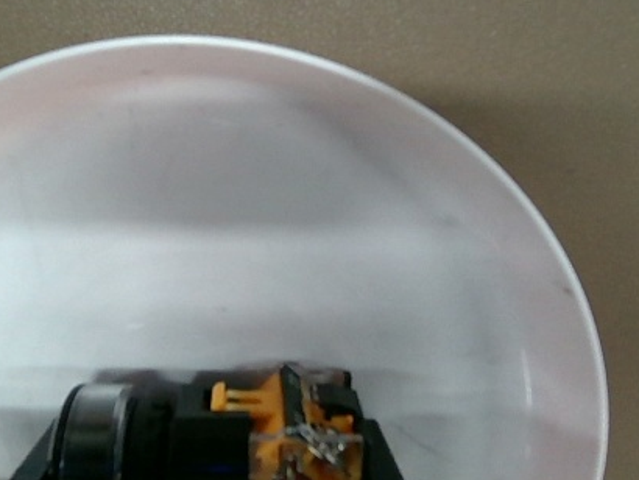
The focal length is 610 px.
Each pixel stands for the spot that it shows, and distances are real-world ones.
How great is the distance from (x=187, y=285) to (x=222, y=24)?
2.38 inches

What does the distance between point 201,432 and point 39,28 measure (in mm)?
95

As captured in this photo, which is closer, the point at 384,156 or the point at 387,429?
the point at 384,156

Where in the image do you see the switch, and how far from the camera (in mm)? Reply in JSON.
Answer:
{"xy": [267, 474], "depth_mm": 126}

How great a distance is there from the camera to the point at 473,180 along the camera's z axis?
12.6 centimetres

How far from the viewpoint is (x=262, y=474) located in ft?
0.414

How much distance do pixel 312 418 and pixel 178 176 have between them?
61 mm

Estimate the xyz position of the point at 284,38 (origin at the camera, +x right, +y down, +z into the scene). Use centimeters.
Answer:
(-0.8, -4.4, 13.1)

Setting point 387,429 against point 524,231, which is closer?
point 524,231

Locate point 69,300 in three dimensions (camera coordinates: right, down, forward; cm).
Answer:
(-6.0, 1.5, 14.1)

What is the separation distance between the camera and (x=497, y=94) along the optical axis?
5.43 inches

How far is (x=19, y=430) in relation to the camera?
5.87 inches

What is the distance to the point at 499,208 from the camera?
5.04 inches

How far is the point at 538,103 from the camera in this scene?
0.139 m

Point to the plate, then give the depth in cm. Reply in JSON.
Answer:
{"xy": [194, 192], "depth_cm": 13.5}

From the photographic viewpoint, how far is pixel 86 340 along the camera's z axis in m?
0.144

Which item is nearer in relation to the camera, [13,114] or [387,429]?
[13,114]

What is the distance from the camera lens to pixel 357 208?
5.42 inches
